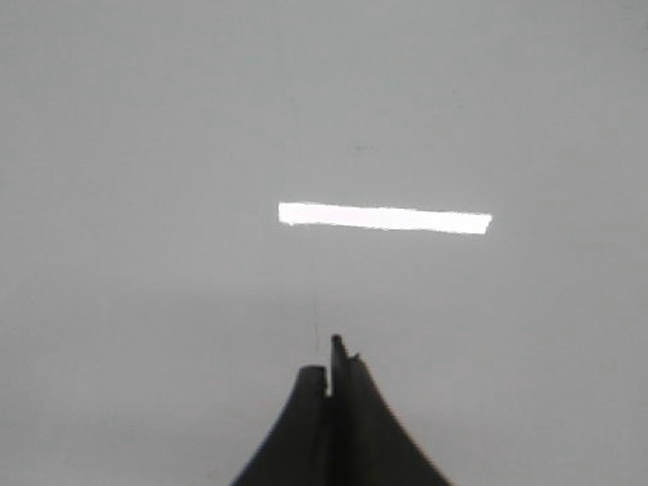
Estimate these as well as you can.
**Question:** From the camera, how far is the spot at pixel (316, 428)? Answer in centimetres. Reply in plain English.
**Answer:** About 8.9cm.

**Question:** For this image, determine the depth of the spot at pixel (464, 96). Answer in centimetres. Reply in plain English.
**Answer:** Close to 32.3cm.

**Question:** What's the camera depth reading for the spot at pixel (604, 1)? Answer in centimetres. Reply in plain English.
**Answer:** The spot at pixel (604, 1) sits about 32.3cm away.

